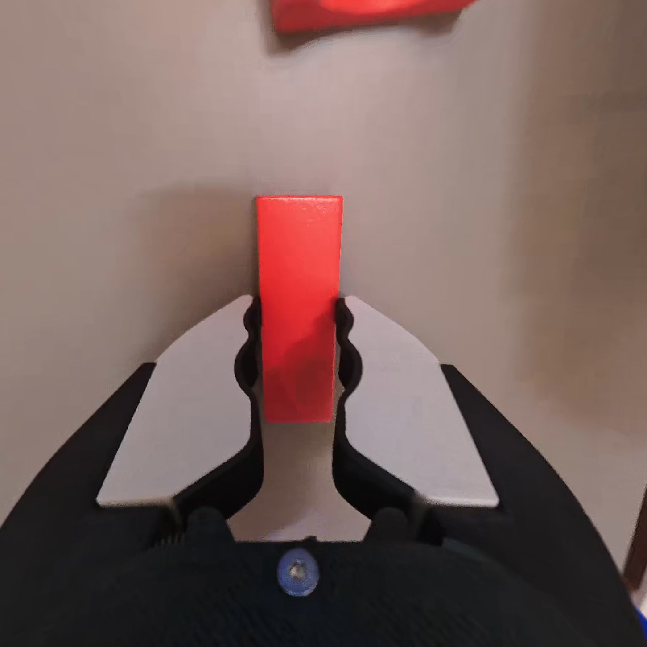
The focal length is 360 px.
pixel [156, 120]/pixel [644, 244] farther from lens = pixel [644, 244]
lens-to-pixel [533, 384] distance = 0.19 metres
depth of pixel [569, 361] = 0.19 metres
lens-to-pixel [245, 634] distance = 0.04 metres
pixel [644, 244] to pixel [569, 361] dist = 0.06 metres
pixel [603, 342] depth estimate = 0.19 metres
